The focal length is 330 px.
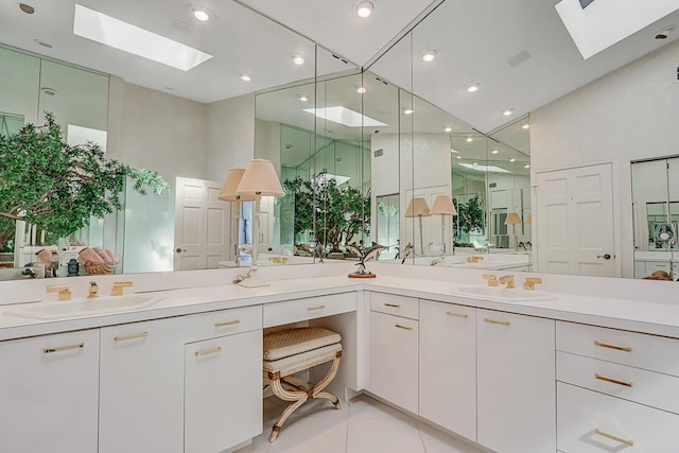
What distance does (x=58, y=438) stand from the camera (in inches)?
48.3

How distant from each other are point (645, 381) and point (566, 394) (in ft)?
0.95

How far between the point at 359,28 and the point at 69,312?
2.70m

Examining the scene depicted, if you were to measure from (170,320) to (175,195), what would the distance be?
0.88 metres

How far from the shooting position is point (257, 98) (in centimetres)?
262

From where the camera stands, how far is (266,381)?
7.14ft

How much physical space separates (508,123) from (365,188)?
136 cm

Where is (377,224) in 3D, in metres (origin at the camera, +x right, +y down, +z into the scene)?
(0.36, -0.02, 3.17)

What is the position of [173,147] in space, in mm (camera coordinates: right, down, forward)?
(-1032, -488, 2064)

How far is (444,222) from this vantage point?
2.68 m

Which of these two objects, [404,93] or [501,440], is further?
[404,93]

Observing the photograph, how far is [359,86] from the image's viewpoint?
3.27 metres

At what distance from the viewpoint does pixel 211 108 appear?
2258 millimetres

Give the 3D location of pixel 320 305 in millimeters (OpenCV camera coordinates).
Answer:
(-119, 502, 2123)

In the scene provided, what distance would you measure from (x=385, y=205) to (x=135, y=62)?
2158 millimetres

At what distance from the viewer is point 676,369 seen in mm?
1185

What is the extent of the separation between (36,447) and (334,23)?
2.99 meters

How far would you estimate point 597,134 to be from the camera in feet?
5.87

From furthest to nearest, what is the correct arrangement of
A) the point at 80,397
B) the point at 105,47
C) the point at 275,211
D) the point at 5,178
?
1. the point at 275,211
2. the point at 105,47
3. the point at 5,178
4. the point at 80,397

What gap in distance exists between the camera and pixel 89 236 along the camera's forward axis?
1756mm

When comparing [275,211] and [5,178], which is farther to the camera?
[275,211]

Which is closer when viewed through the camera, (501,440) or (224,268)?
(501,440)

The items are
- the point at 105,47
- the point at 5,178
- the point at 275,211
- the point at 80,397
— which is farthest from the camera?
the point at 275,211
